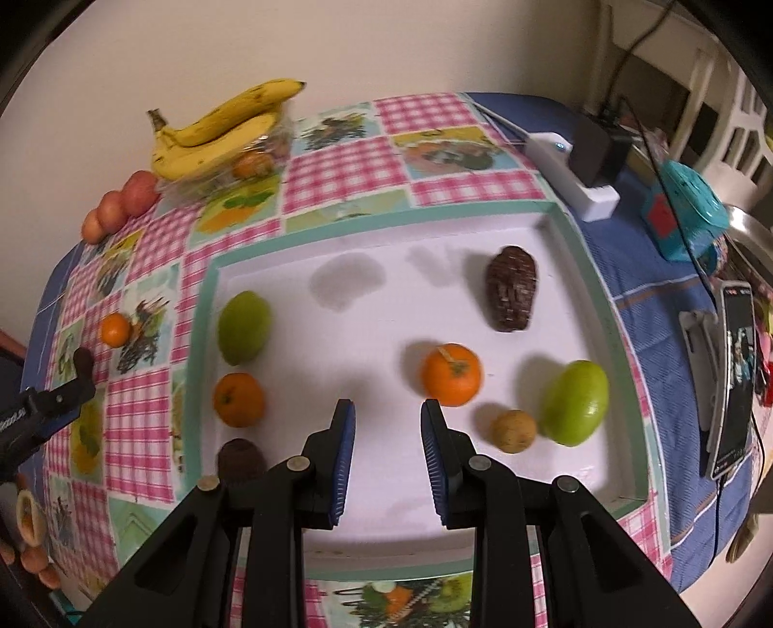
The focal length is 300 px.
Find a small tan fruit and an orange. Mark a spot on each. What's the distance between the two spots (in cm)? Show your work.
Small tan fruit: at (513, 430), depth ≈ 14.3 cm
Orange: at (452, 369), depth ≈ 15.2 cm
Gap across the image ≈ 4.7 cm
Depth gap = 15.2 - 14.3 = 0.9 cm
Straight-line distance = √(gap across the image² + depth gap²) = √(4.7² + 0.9²) = 4.8 cm
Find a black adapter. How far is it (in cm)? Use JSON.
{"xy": [602, 142], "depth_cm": 15.7}
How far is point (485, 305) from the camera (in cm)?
19.7
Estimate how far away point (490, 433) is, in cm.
16.4
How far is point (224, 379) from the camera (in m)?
0.171
